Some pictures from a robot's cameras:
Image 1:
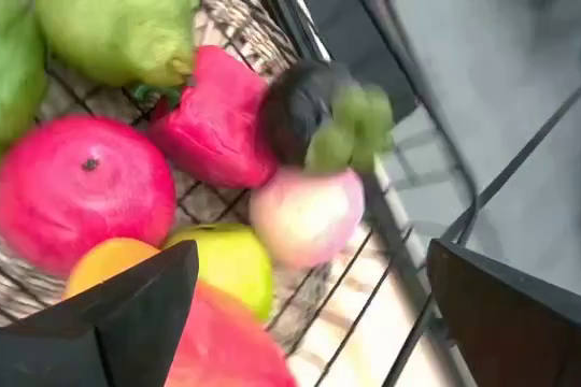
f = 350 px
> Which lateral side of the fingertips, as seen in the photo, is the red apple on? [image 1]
left
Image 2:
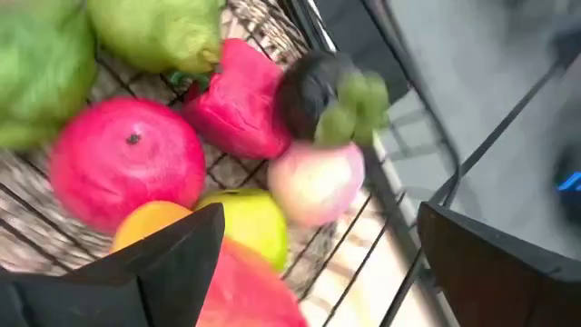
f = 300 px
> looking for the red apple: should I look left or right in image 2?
left
